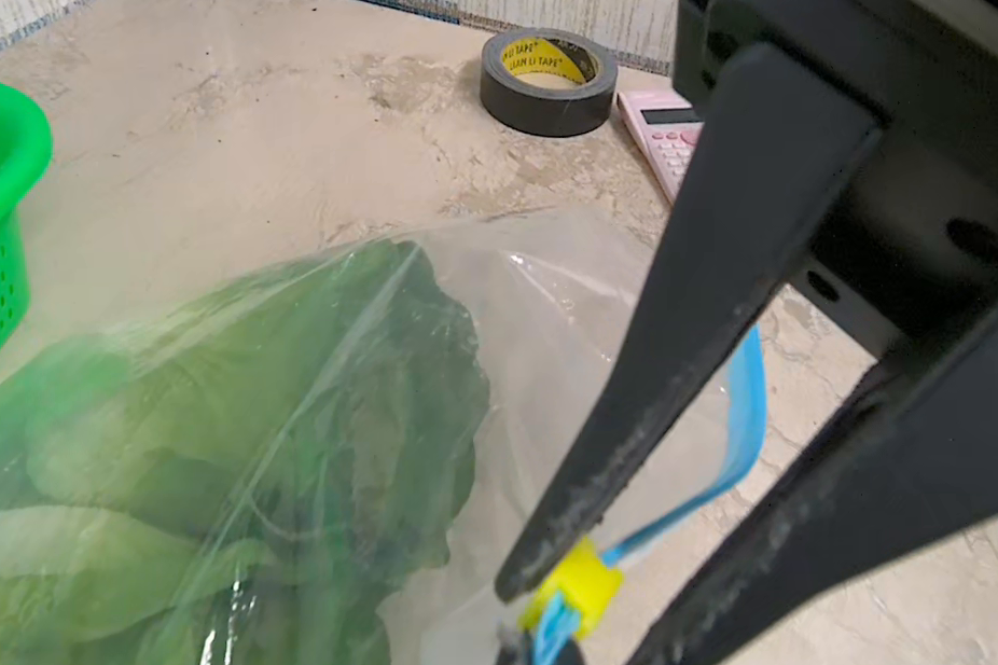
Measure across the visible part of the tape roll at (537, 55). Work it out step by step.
True size ≈ 9.9 cm
Edges: (481, 77), (614, 89)
Apparent size = √((614 - 481)² + (89 - 77)²) = 134 px
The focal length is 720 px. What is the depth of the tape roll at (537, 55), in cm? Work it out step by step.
Distance from the camera = focal length · true size / apparent size = 720 · 9.9 / 134 = 53.2 cm
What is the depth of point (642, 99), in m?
0.57
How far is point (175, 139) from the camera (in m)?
0.49
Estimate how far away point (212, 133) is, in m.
0.50
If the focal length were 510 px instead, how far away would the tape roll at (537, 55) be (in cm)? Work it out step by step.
Distance from the camera = focal length · true size / apparent size = 510 · 9.9 / 134 = 37.7 cm
